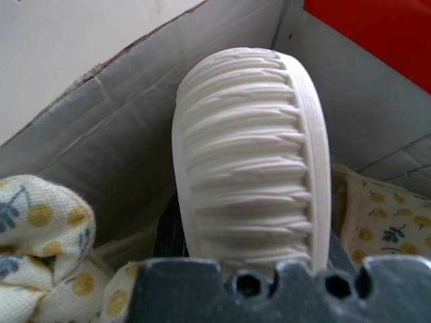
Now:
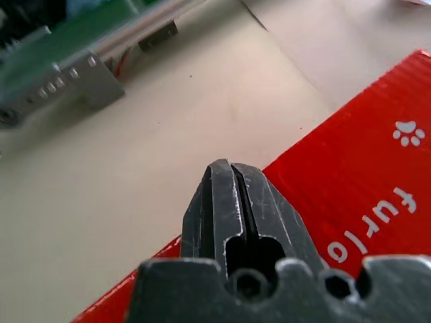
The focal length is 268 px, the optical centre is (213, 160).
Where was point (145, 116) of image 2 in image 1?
out of view
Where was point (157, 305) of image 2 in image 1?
on the gripper
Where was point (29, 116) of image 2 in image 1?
out of view
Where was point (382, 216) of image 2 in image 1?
out of view
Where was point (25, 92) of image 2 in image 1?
out of view
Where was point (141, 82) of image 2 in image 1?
out of view
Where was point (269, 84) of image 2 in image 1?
out of view
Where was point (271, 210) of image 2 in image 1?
on the gripper
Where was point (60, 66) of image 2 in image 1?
out of view
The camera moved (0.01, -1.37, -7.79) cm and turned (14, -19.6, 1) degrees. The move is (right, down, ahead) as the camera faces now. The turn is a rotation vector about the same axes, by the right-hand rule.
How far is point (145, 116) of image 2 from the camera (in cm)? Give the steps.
In image 1: out of view, so can't triangulate
Estimated depth: about 26.4 cm
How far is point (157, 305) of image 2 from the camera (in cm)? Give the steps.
In image 1: it moves with the camera, so can't triangulate
Estimated depth: about 5.0 cm
